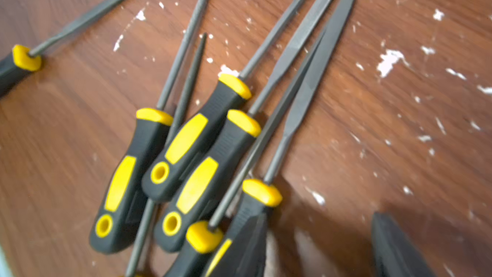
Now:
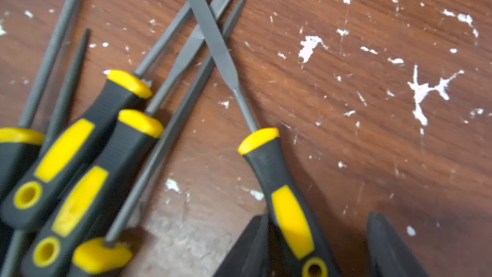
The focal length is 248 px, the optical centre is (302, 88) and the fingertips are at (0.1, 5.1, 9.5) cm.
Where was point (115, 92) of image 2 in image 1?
[224, 92]
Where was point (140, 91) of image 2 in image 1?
[243, 92]
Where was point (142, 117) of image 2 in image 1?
[245, 117]
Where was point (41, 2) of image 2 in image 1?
out of view
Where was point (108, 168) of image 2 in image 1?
[218, 160]
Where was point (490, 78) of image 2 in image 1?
out of view
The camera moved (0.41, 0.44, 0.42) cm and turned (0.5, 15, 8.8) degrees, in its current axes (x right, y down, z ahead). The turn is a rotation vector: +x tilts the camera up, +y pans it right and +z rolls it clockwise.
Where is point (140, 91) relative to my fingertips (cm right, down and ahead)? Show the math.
Match in image 1: (243, 92)
Lens distortion: small, but non-square pixels can throw off triangulation
Depth by eye ≈ 11.0 cm
Right of the camera = (x − centre x) × depth / focal length = (140 − 302) × 11.0 / 248 = -7.2 cm
Down from the camera = (y − centre y) × depth / focal length = (91 − 88) × 11.0 / 248 = 0.1 cm
Offset = (right, down, depth) − fingertips = (-7.2, 0.1, 11.0) − (0.1, 5.1, 9.5) = (-7.3, -5.0, 1.5) cm
If I closed now, would that point be between the fingertips? no
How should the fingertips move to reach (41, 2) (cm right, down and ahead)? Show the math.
Match in image 1: out of view, so can't triangulate
Depth by eye ≈ 13.7 cm
Right of the camera ≈ -14.5 cm
Down from the camera ≈ -4.4 cm
Offset = (right, down, depth) − fingertips = (-14.5, -4.4, 13.7) − (0.1, 5.1, 9.5) = (-14.6, -9.5, 4.2) cm
If I closed now, would that point be between the fingertips? no
